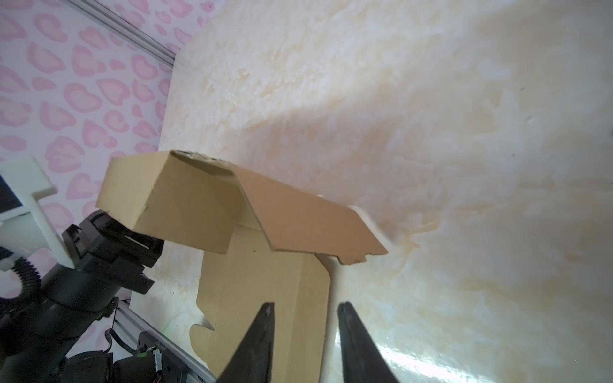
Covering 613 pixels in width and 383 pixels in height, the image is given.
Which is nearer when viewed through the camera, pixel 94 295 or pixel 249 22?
pixel 94 295

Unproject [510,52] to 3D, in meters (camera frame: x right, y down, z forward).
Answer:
(0.162, -0.104, 0.169)

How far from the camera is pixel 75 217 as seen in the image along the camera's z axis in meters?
0.56

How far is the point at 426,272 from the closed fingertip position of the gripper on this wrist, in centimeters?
13.2

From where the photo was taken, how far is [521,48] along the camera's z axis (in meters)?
0.17

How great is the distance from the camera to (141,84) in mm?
682

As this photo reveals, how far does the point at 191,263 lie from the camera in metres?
0.41

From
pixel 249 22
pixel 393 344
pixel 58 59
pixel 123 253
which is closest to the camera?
pixel 393 344

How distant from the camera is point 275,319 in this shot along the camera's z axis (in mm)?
241

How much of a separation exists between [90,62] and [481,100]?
883 millimetres

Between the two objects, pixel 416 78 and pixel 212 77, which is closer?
pixel 416 78

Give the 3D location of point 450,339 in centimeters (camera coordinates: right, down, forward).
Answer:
(10.9, 10.3, 16.1)

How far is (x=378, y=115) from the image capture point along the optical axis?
0.748 feet

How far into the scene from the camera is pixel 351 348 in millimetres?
69

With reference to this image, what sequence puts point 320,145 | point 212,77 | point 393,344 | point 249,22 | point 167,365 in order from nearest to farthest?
point 393,344 → point 320,145 → point 167,365 → point 249,22 → point 212,77

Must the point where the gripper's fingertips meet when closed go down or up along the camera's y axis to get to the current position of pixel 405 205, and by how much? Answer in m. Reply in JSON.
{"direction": "up", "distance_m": 0.039}

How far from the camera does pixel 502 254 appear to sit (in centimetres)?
15.2

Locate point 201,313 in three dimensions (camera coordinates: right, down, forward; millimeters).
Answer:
(-171, 188, 356)

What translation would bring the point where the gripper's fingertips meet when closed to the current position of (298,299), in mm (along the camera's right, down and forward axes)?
(-6, 56, 134)

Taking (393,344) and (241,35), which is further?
(241,35)

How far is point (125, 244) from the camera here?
0.21 m

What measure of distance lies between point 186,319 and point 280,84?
40.9 cm

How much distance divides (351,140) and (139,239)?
0.829 feet

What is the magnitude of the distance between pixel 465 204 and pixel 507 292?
0.06 meters

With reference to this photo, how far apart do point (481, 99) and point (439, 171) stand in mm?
62

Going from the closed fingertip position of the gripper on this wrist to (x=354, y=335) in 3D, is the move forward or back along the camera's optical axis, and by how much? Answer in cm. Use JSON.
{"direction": "back", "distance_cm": 2.2}

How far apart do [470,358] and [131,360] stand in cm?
49.0
